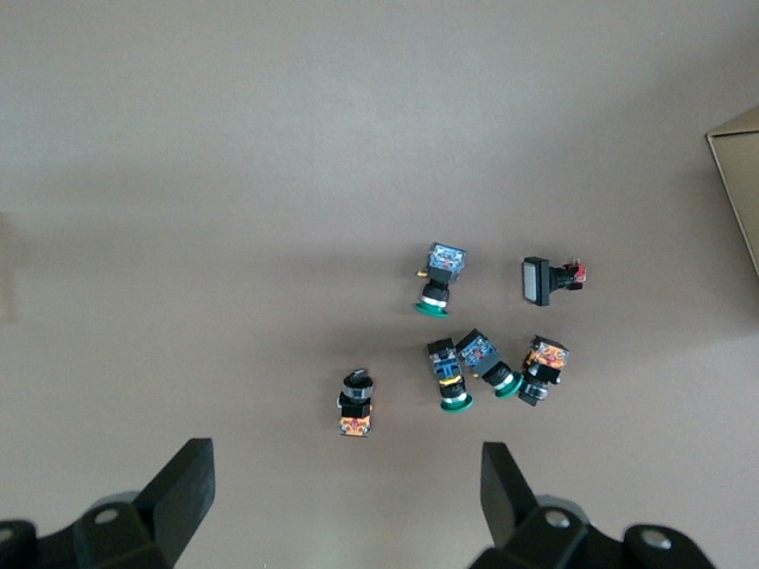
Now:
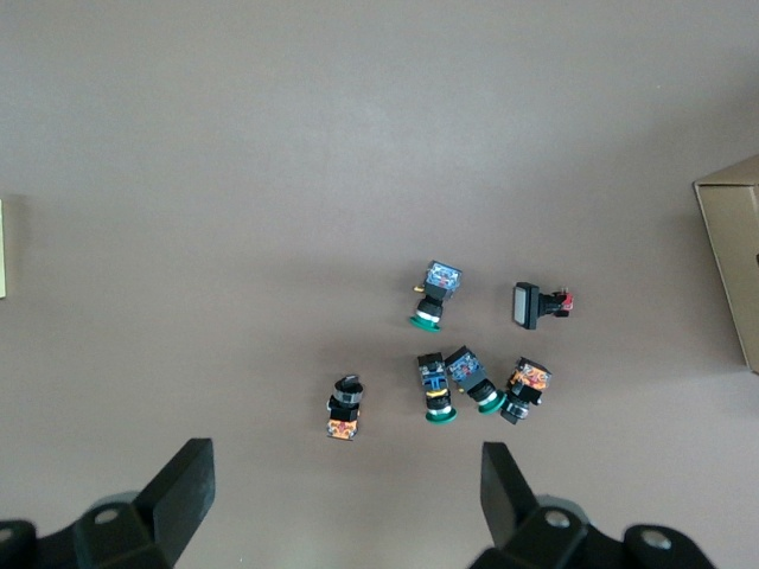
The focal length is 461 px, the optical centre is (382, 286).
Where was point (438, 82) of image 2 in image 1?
[423, 51]
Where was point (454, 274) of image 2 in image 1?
[458, 255]
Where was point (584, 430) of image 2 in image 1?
[607, 406]
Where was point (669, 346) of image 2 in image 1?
[691, 311]
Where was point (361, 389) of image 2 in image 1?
[371, 383]
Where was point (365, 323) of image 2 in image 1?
[369, 313]
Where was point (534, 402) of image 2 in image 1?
[553, 381]
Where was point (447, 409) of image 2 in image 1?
[463, 396]
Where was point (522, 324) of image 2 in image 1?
[534, 301]
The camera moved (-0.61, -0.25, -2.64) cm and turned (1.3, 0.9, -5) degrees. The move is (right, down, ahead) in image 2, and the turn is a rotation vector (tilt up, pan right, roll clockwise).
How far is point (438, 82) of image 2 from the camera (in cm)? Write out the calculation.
Same point in image 1: (423, 51)
Lens distortion: small
Without the rotation = (423, 51) rotated by (-1.3, -0.9, 5) degrees = (435, 68)
Shift in y = 68 - 82 = -14 px
Pixels from centre = 68 - 286 = -218 px
Depth = (focal length * move down - pixels from centre * move ahead) / shift = (461 * (-0.25) - (-218) * (-2.64)) / (-14) = (-115.25 - 575.52) / (-14) = -690.77 / (-14) = 49.3 cm
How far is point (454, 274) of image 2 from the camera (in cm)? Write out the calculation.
Same point in image 1: (458, 255)
Lens distortion: small
Without the rotation = (458, 255) rotated by (-1.3, -0.9, 5) degrees = (452, 272)
Shift in x = 452 - 454 = -2 px, too small to triangulate
Depth by eye ≈ 52.1 cm
